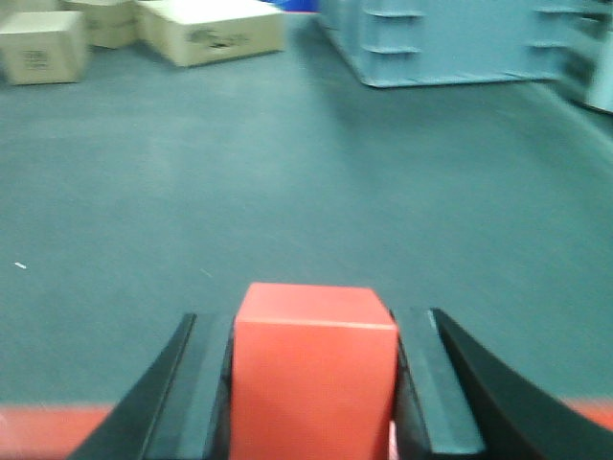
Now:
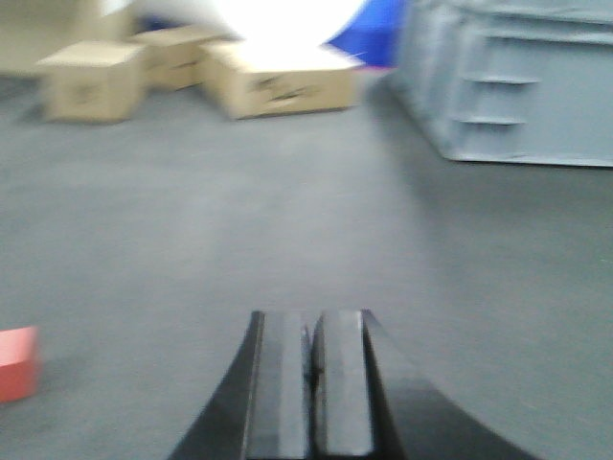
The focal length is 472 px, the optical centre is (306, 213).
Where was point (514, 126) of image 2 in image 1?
[412, 54]
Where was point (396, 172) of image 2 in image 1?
[320, 102]
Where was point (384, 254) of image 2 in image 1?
[309, 165]
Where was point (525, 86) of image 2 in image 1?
[415, 19]
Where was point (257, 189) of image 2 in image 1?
[205, 127]
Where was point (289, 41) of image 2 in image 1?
out of view
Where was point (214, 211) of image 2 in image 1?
[171, 147]
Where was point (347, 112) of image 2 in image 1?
[278, 53]
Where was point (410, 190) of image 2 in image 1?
[331, 115]
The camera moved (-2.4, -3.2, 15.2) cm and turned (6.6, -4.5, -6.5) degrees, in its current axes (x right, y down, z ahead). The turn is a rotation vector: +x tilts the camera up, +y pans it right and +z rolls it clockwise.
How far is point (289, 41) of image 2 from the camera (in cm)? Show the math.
Same point in image 1: out of view, so can't triangulate
Estimated depth ≈ 110.0 cm
